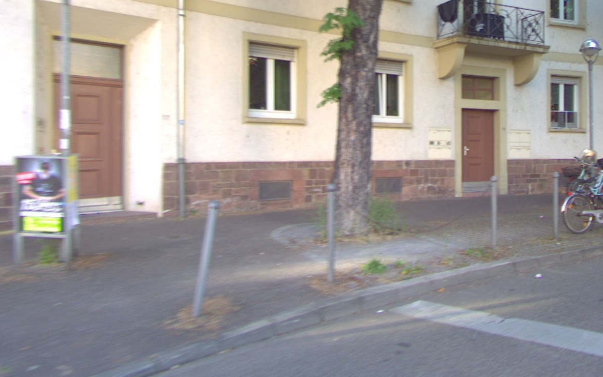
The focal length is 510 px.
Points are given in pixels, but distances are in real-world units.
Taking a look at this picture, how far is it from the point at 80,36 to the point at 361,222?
590cm

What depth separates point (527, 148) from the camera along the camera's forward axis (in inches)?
543

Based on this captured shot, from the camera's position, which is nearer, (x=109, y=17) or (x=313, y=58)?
(x=109, y=17)

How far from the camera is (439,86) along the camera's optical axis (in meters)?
12.7

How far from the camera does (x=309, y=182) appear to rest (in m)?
11.1

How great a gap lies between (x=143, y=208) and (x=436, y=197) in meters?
6.96

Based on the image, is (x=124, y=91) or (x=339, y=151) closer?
(x=339, y=151)

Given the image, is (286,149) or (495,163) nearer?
(286,149)

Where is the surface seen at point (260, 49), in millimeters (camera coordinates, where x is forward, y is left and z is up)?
(10599, 868, 2827)

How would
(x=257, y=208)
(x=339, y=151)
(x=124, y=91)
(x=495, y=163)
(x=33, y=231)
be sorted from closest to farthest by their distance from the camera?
(x=33, y=231) → (x=339, y=151) → (x=124, y=91) → (x=257, y=208) → (x=495, y=163)

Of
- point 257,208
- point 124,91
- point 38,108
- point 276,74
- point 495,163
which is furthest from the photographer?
point 495,163

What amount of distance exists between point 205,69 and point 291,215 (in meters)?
3.21

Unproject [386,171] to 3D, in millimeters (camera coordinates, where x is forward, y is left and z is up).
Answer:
(12075, -2071, 388)

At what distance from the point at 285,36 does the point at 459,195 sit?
6050mm

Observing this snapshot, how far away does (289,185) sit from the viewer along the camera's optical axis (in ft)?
36.1

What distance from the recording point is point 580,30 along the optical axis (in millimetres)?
14034

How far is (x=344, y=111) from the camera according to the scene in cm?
744

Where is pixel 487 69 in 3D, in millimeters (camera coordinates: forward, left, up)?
(13176, -5073, 3105)

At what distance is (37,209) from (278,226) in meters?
3.47

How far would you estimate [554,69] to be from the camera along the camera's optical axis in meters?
13.9

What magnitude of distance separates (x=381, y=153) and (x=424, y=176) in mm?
1383

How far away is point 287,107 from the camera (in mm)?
11400

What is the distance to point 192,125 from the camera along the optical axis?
9790mm
